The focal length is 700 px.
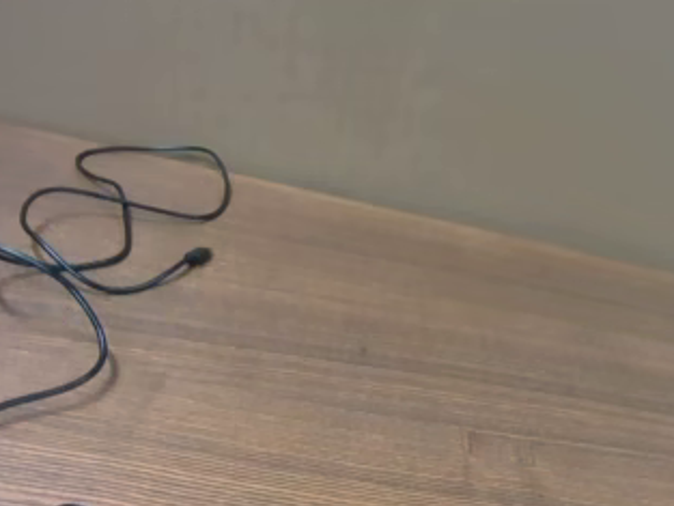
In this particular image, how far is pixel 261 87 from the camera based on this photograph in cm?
61.5

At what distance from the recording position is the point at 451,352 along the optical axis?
1.471 ft

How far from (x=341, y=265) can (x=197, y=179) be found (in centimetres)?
16.2

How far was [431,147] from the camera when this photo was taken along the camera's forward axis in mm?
621

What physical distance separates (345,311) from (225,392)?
117 millimetres

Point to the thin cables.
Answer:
[100, 345]

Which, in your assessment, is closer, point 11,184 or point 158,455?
point 158,455

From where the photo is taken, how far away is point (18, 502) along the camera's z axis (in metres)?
0.300

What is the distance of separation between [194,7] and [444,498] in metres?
0.440

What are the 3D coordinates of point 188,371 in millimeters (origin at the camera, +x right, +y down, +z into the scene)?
(-78, 65, 390)

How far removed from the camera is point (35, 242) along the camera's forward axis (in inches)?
18.90

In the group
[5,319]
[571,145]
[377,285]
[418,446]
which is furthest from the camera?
[571,145]

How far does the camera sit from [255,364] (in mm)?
405

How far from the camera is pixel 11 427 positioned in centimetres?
33.5

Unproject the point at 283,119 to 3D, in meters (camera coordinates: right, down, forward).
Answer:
(-0.043, -0.114, 0.626)

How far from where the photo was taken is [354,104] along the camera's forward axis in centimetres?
61.3

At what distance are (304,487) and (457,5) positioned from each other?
15.97 inches
